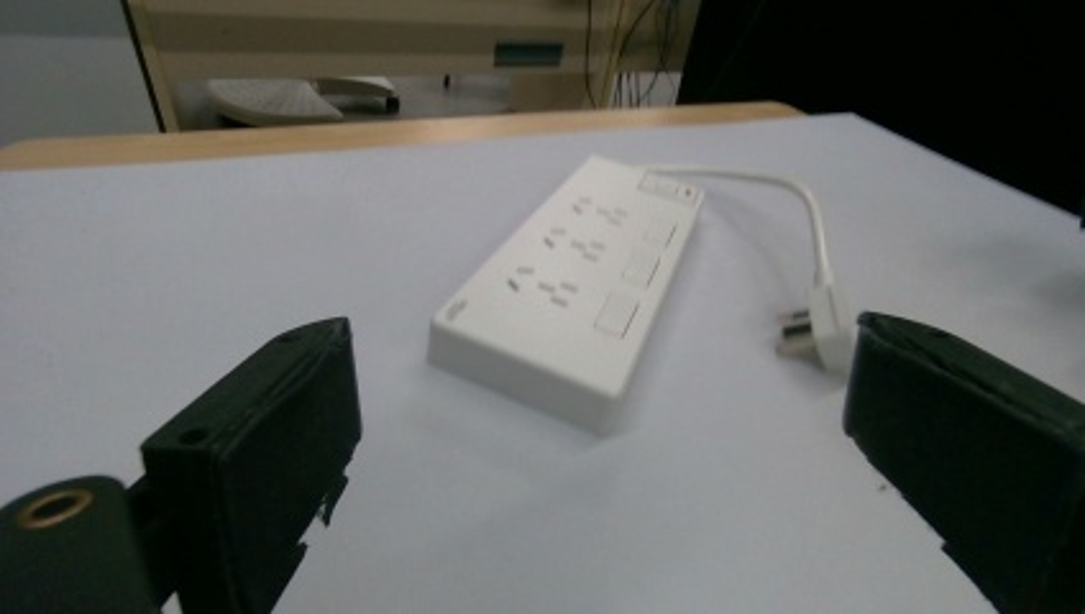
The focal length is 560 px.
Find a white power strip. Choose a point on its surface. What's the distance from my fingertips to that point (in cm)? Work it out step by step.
Where the fingertips would meet: pixel (590, 344), depth ≈ 11.4 cm
White power strip: pixel (541, 328), depth ≈ 24.0 cm
Forward = object depth − fingertip depth = 24.0 − 11.4 = 12.6 cm
Right of the fingertips ≈ -1.0 cm
Down from the fingertips ≈ 0.2 cm
Total distance = √(forward² + right² + down²) = √(12.6² + (-1.0)² + 0.2²) = 12.6 cm
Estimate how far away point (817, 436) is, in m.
0.248
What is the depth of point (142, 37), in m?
1.127
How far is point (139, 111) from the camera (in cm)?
119.8
